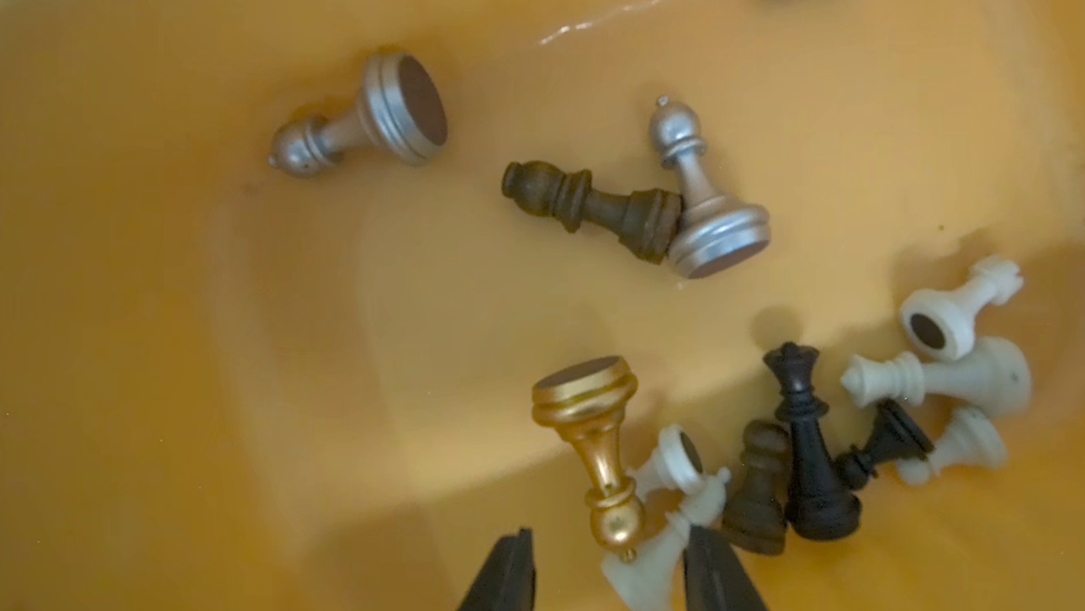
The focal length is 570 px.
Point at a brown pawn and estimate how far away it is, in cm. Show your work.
Position in the image: (557, 194)
Edges: (503, 175), (676, 232)
Size in pixels = sqrt((676 - 503)^2 + (232 - 175)^2) = 182 px
Real size: about 4.3 cm
Distance from the camera = focal length * real size / size in pixels = 570 * 4.3 / 182 = 13.5 cm
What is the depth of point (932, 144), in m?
0.151
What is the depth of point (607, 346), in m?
0.146
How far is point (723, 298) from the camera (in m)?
0.148
